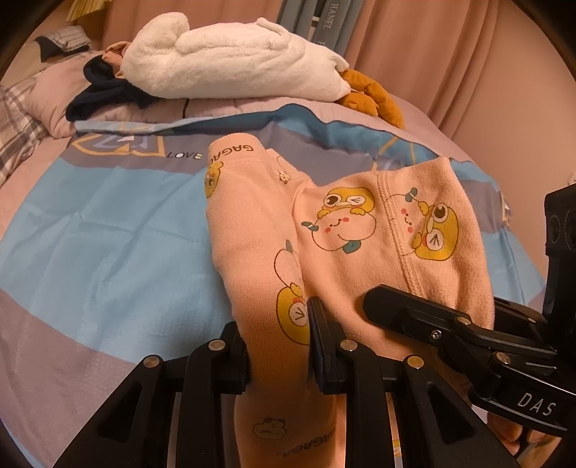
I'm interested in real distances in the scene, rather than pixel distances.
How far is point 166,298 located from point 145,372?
0.384 ft

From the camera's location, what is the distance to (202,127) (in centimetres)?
34.6

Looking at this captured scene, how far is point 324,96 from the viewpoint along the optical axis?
43.3cm

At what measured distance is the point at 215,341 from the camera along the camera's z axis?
0.078 metres

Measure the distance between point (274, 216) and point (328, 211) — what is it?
0.140 feet

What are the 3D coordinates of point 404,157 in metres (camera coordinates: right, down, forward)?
(0.252, -0.188, 0.406)

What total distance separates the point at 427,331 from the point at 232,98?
1.530 feet

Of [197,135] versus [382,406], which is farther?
[197,135]

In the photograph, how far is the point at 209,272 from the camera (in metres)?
0.186

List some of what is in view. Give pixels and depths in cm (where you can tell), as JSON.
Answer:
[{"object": "bed", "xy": [90, 252]}, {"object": "plush goose", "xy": [234, 68], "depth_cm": 28.6}]

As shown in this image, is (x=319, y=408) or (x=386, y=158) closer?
(x=319, y=408)

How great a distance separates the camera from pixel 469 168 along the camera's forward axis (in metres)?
0.371

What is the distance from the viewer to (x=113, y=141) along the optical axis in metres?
0.293

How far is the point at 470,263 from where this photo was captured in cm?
8.7

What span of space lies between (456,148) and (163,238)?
0.947m

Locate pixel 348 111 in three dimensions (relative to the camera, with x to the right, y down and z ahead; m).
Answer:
(0.123, -0.272, 0.383)

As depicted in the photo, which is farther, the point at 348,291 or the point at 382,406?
the point at 348,291

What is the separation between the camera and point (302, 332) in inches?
3.27
